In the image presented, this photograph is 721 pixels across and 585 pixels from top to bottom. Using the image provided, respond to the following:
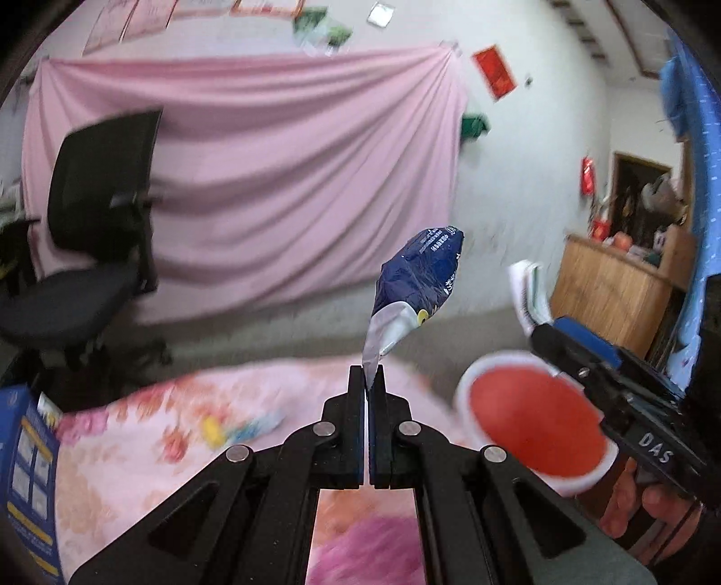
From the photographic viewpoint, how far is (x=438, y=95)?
94.0 centimetres

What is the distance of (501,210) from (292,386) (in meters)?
1.64

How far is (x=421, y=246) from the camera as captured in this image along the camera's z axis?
128 millimetres

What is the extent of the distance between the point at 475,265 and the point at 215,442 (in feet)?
5.30

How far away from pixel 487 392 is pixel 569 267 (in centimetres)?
60.0

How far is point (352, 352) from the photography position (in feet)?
4.06

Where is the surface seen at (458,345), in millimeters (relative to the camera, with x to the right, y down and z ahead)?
(503, 216, 1374)

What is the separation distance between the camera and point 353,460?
2.65 inches

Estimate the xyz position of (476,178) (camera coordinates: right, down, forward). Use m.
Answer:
(0.619, -0.678, 1.289)

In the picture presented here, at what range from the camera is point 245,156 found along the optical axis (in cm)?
77.0

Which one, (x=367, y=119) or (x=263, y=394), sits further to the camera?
(x=367, y=119)

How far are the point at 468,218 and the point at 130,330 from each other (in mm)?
1715

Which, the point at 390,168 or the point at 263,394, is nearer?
the point at 263,394

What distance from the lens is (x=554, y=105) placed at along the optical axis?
52.14 inches

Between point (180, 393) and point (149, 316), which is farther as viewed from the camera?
point (149, 316)

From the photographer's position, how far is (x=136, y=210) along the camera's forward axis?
43.5 cm

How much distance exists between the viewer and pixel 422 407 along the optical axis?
0.961 feet

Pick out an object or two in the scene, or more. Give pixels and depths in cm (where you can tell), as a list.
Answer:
- wooden cabinet (609,292)
- bowl (532,419)
- pink sheet (271,157): 80.8 cm
- crumpled blue snack wrapper (424,274): 12.7 cm
- flowered pink cloth (135,432)
- black office chair (90,224)
